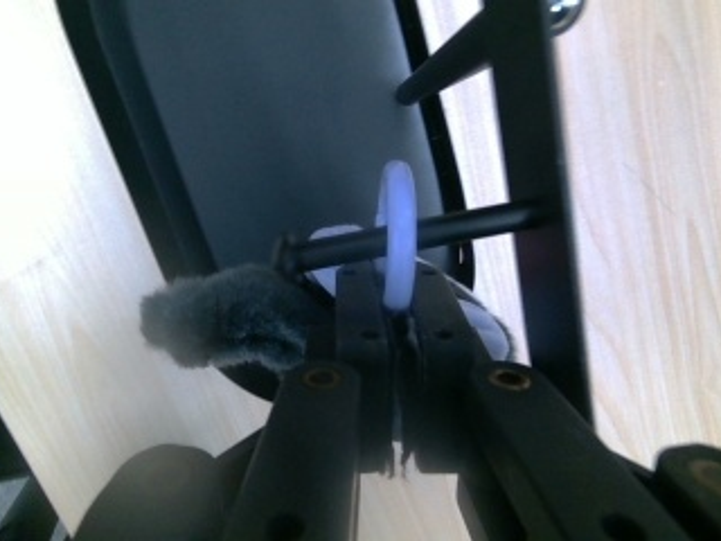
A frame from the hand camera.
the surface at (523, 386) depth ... 71mm
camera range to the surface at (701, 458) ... 58mm
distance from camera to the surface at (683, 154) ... 264mm
